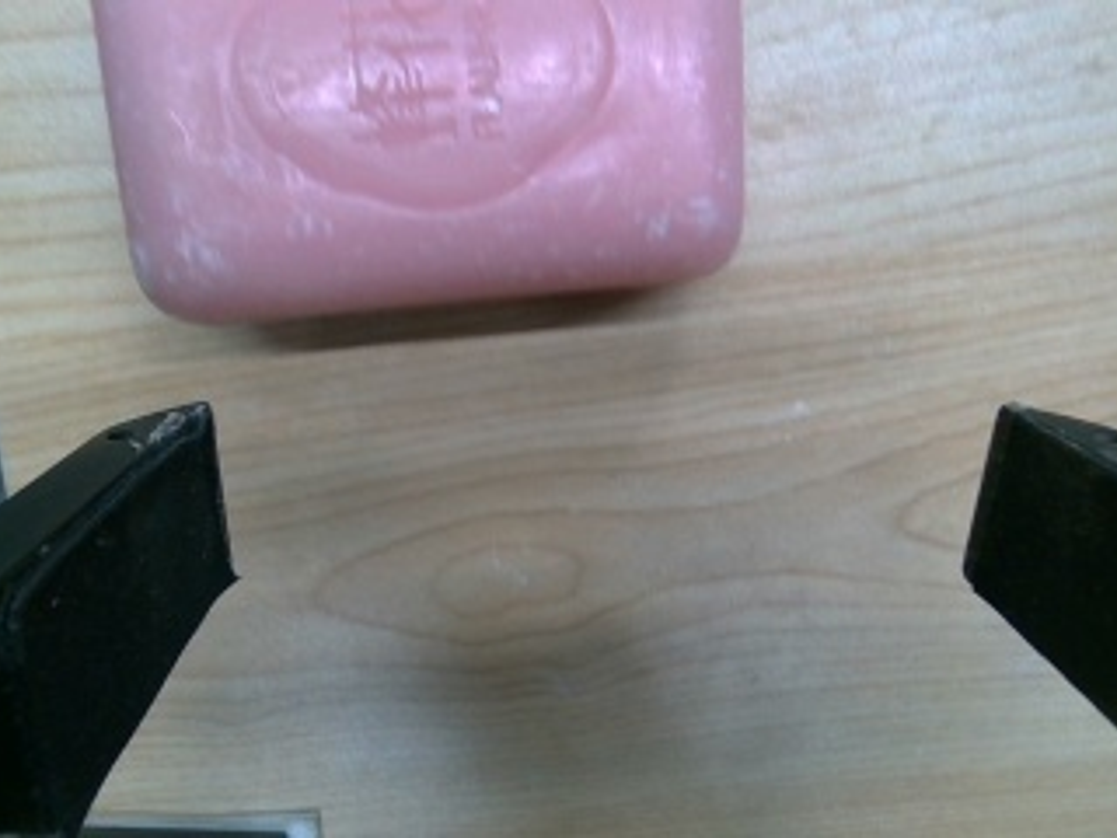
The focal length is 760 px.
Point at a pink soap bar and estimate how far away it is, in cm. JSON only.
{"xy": [424, 148], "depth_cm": 8.6}
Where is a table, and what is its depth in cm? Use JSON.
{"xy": [616, 525], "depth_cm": 12.4}
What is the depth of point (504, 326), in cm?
11.8
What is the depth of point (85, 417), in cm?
11.9
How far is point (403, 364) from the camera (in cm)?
11.9
